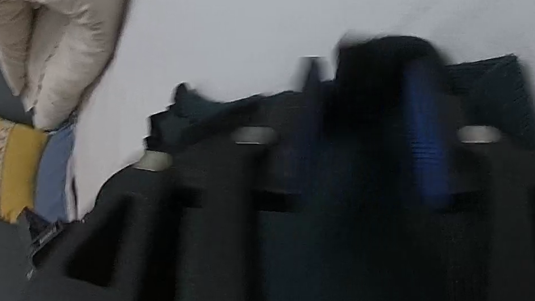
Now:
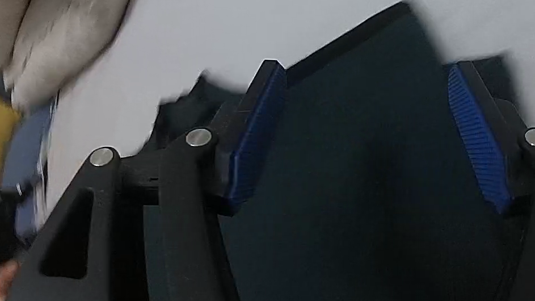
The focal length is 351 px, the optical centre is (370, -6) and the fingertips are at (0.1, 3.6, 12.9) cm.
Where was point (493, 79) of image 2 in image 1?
[500, 80]
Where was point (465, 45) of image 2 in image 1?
[465, 38]
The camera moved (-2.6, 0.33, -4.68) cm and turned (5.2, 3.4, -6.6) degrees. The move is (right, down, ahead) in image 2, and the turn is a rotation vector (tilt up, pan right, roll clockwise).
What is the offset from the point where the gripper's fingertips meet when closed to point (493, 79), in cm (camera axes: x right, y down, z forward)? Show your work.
In image 1: (500, 80)
Lens distortion: large, but it mostly cancels out here
With the camera's turn undone = (500, 80) rotated by (-5.2, -3.4, 6.6) degrees = (468, 126)
Parallax in y = 126 - 79 = 47 px
Pixels from centre = 126 - (-6) = 132 px
Depth = (focal length * move down - pixels from centre * move ahead) / parallax = (351 * 0.33 - 132 * (-4.68)) / 47 = (115.83 - (-617.76)) / 47 = 733.59 / 47 = 15.6 cm
Right of the camera ~ 5.9 cm
Down from the camera ~ 4.0 cm
From the fingertips = (right, down, depth) - fingertips = (5.9, 4.0, 15.6) - (0.1, 3.6, 12.9) = (5.8, 0.4, 2.7) cm
Would closing now pinch that exact spot? no
